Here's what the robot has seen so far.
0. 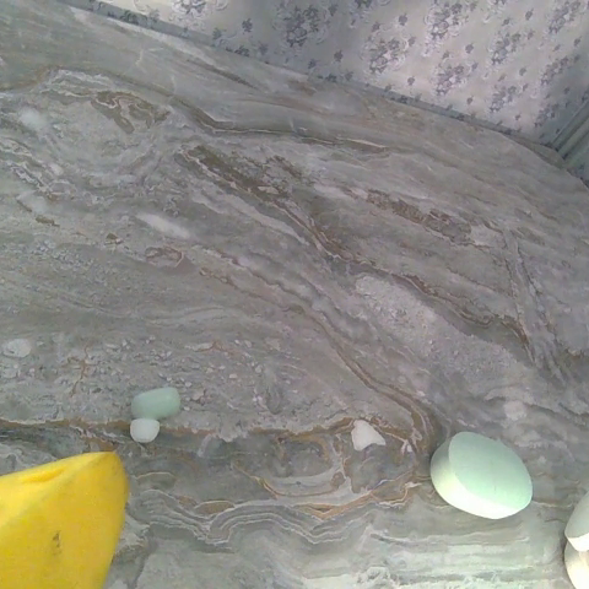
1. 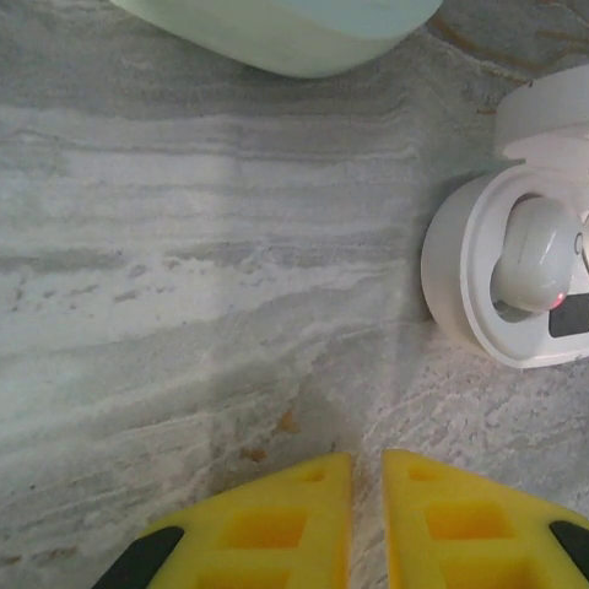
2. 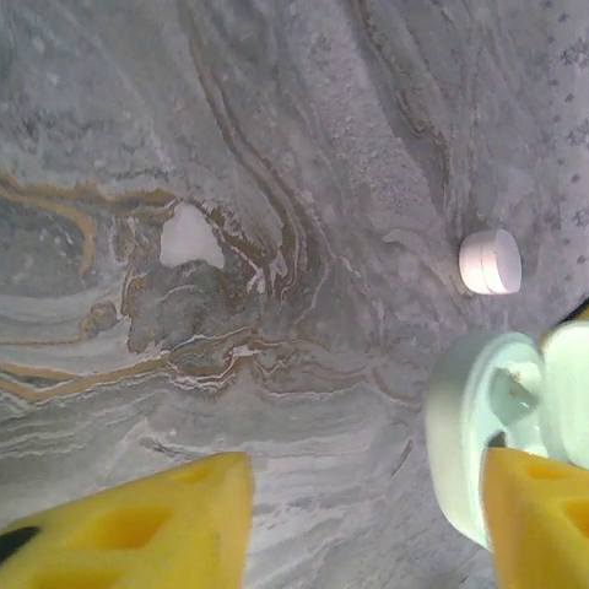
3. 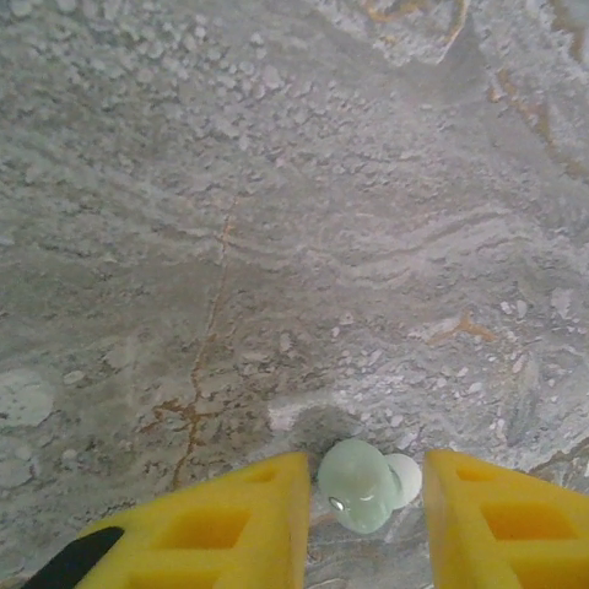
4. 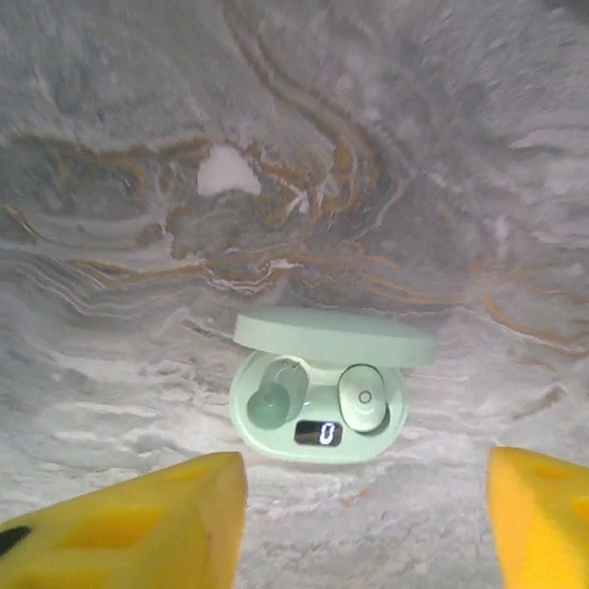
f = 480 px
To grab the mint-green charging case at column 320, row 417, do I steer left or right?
I'm going with left.

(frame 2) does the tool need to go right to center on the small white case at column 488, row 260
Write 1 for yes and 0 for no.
1

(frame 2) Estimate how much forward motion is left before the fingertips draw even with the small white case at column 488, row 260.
Close to 20.2 cm.

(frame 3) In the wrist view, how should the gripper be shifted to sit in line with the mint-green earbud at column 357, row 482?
Move 0.1 cm left and 0.7 cm down to align with the mint-green earbud at column 357, row 482.

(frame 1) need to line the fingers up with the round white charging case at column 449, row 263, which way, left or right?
Right, no doubt.

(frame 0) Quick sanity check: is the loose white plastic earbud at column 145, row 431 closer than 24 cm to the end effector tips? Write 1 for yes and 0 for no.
1

